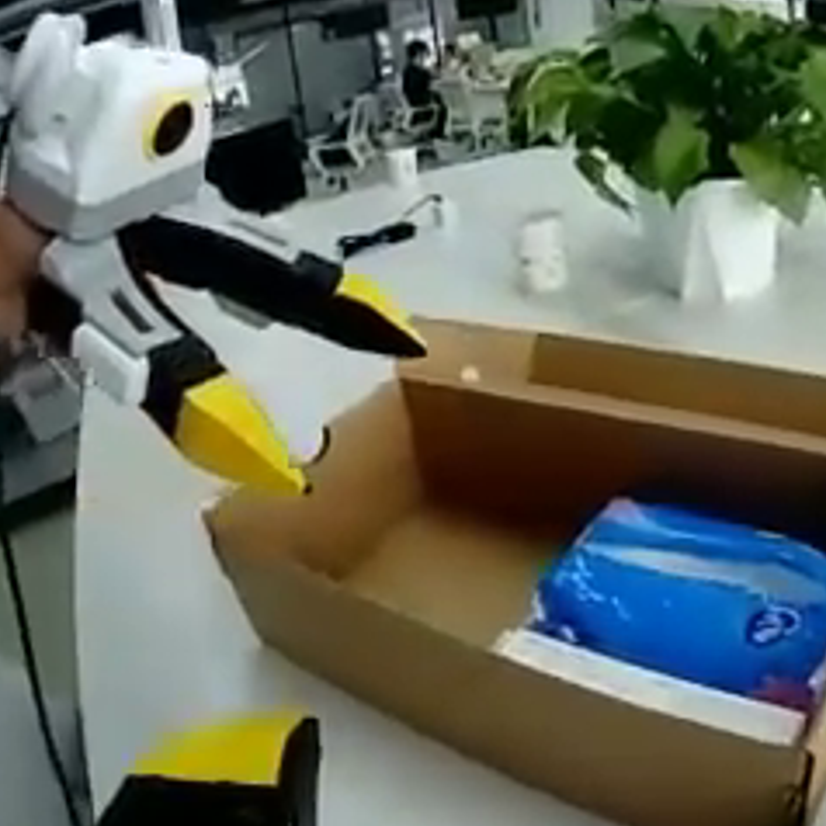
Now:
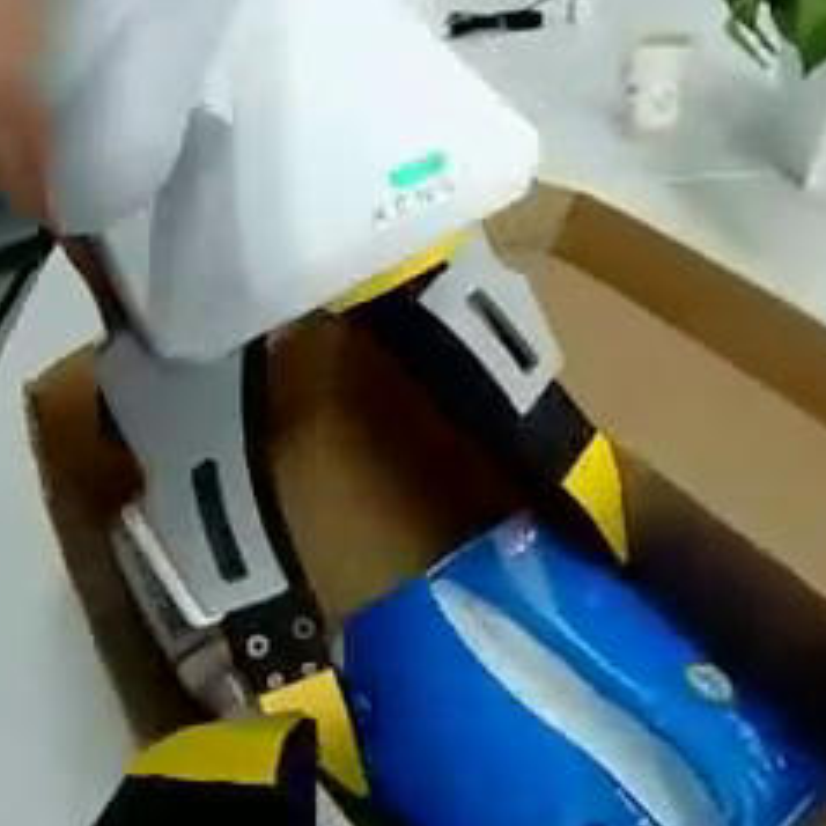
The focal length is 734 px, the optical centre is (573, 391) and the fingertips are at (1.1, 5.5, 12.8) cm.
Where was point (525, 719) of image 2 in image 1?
[678, 582]
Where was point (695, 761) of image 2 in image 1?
[786, 563]
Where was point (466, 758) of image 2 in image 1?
[654, 623]
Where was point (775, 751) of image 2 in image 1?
out of view
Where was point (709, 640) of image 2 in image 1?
[758, 521]
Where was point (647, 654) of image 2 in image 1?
[727, 531]
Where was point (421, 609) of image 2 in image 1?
[578, 561]
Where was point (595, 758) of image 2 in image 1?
[730, 583]
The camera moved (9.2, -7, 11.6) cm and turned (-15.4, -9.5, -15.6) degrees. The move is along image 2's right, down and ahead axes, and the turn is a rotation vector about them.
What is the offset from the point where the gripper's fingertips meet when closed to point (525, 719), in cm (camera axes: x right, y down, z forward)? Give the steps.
In image 1: (678, 582)
Lens distortion: large, but it has little effect on this depth
Corrected for the turn = (678, 582) rotated by (15.4, 9.5, 15.6) degrees = (770, 423)
Parallax in y = 423 − 719 = -296 px
Pixels from centre = 423 − 391 = 32 px
Depth = (focal length × move down − pixels from centre × move ahead) ÷ parallax = (734 × (-7) − 32 × 11.6) ÷ (-296) = (-5138 − 371.2) ÷ (-296) = -5509.2 ÷ (-296) = 18.6 cm
Right of the camera ≈ -1.3 cm
Down from the camera ≈ 8.9 cm
From the fingertips = (right, down, depth) − fingertips = (-1.3, 8.9, 18.6) − (1.1, 5.5, 12.8) = (-2.4, 3.4, 5.8) cm
Between the fingers? no
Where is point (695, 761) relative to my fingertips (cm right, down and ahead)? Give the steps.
In image 1: (786, 563)
Lens distortion: large, but it has little effect on this depth
Corrected for the turn = (786, 563) rotated by (15.4, 9.5, 15.6) degrees = (884, 437)
Parallax in y = 437 − 761 = -324 px
Pixels from centre = 437 − 391 = 46 px
Depth = (focal length × move down − pixels from centre × move ahead) ÷ parallax = (734 × (-7) − 46 × 11.6) ÷ (-324) = (-5138 − 533.6) ÷ (-324) = -5671.6 ÷ (-324) = 17.5 cm
Right of the camera ≈ 3.2 cm
Down from the camera ≈ 9.8 cm
From the fingertips = (right, down, depth) − fingertips = (3.2, 9.8, 17.5) − (1.1, 5.5, 12.8) = (2.1, 4.3, 4.7) cm
Between the fingers? no
